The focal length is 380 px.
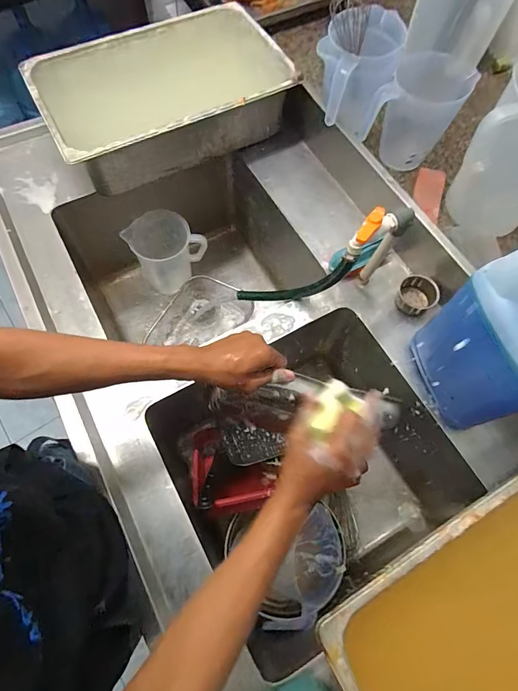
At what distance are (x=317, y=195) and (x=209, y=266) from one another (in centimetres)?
41.4

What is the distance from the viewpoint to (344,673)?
1.371 feet

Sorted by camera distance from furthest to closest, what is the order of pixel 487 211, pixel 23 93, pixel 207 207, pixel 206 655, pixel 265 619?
pixel 23 93 > pixel 207 207 > pixel 487 211 > pixel 265 619 > pixel 206 655

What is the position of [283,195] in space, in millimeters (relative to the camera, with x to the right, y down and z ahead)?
(57, -352, 896)

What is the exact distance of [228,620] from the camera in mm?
377

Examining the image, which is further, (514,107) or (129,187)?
(129,187)

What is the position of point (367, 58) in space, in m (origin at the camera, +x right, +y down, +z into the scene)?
(0.202, -0.536, 0.713)

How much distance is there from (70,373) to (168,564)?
1.153ft

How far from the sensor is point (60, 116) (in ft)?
2.854

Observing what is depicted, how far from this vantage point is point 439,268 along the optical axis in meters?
0.776

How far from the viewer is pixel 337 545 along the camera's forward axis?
0.743 meters

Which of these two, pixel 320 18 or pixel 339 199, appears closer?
pixel 339 199

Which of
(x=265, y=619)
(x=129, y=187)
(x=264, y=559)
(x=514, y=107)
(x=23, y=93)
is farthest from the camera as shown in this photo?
(x=23, y=93)

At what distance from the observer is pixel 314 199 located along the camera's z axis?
2.892 ft

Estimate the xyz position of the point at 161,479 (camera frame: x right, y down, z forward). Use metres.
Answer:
(-0.160, 0.220, 0.625)

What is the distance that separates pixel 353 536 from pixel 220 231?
904 millimetres

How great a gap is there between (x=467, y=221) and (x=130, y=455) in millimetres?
815

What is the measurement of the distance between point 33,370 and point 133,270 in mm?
758

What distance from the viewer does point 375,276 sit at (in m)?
0.798

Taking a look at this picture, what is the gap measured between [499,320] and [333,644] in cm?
44.5

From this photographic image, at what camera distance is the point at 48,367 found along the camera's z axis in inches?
15.93

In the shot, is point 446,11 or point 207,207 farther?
point 207,207

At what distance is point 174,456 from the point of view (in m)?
0.912
